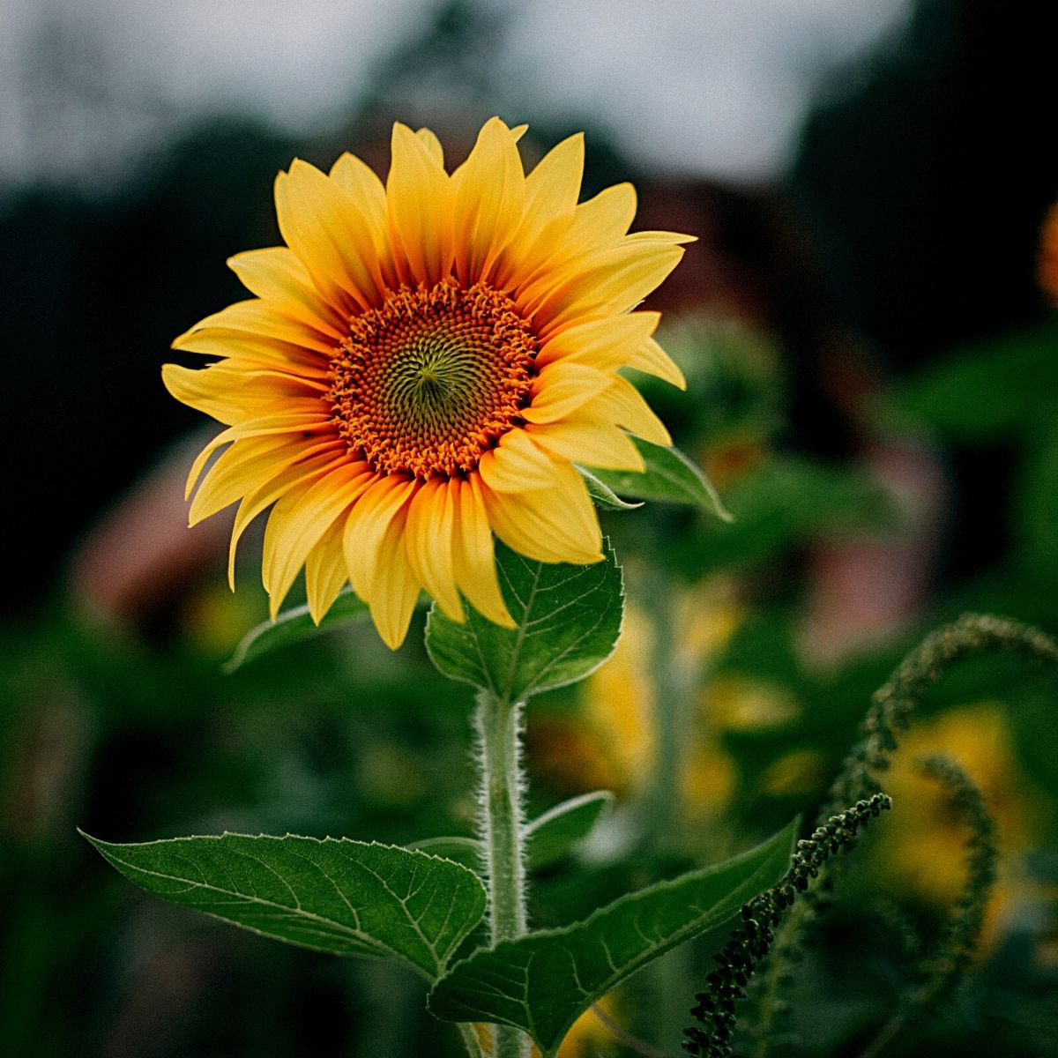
1. the flower disk florets broader than 4 centimeters
Reply YES or NO.
YES
2. Does the sunflower @ (429, 371) surpass 9 centimeters in width? Reply YES or NO.
YES
3. I'd like to know the width of the yellow petal @ (488, 200). Tell me briefly.
For the yellow petal @ (488, 200), the width is 1.7 centimeters.
4. How far off is the flower disk florets from whoever took this picture? Tell me briefly.
Measured from the camera, the flower disk florets is 45.7 centimeters away.
